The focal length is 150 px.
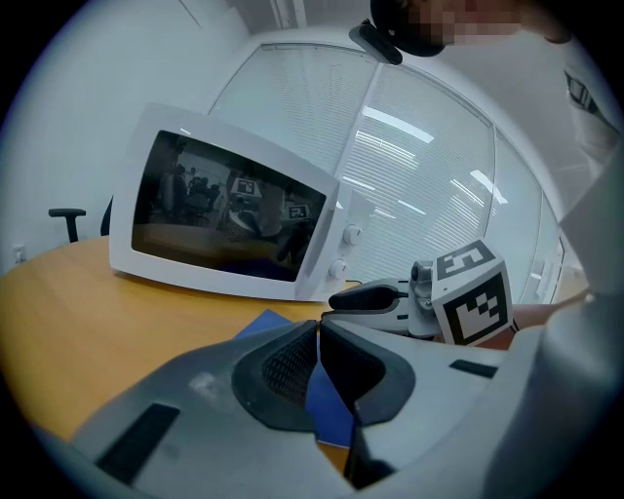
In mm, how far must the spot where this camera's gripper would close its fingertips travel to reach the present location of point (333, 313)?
60

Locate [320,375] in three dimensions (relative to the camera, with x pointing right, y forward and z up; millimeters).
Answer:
(8, 145, -153)

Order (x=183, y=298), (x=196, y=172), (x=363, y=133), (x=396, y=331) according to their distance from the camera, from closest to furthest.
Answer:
1. (x=396, y=331)
2. (x=196, y=172)
3. (x=183, y=298)
4. (x=363, y=133)

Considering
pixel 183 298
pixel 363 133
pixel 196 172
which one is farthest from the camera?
pixel 363 133

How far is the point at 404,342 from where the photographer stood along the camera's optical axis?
0.061 metres

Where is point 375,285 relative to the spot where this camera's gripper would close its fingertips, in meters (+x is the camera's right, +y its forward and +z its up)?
(0.075, 0.076, 0.005)

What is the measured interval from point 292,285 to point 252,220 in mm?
132

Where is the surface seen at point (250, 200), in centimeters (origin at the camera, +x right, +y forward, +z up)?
(-8.8, 18.9, 6.7)

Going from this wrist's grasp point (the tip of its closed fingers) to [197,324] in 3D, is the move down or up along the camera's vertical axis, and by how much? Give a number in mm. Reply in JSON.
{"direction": "down", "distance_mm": 42}

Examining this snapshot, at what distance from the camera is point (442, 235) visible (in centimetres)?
70.3

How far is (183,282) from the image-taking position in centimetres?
17.1

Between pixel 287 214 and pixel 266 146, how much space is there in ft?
0.336

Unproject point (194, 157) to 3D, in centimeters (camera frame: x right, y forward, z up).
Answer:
(-14.9, 13.6, 11.4)

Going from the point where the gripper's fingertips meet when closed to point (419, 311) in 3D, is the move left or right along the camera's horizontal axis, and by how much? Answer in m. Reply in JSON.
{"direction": "right", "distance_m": 0.094}

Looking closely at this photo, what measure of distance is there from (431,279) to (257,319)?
234 millimetres

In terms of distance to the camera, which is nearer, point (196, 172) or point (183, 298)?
point (196, 172)

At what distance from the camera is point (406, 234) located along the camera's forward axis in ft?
2.375

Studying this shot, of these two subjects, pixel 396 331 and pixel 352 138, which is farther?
pixel 352 138

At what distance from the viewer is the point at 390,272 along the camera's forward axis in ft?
2.463

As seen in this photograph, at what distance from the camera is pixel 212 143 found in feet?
0.459

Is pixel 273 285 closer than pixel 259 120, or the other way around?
pixel 273 285

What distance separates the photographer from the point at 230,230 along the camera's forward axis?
188 millimetres

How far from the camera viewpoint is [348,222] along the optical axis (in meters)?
0.277

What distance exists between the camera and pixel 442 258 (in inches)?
5.01

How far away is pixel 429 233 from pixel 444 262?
2.617ft

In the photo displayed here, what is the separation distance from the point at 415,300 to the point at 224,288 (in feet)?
0.837

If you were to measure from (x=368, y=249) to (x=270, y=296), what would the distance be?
62.4 centimetres
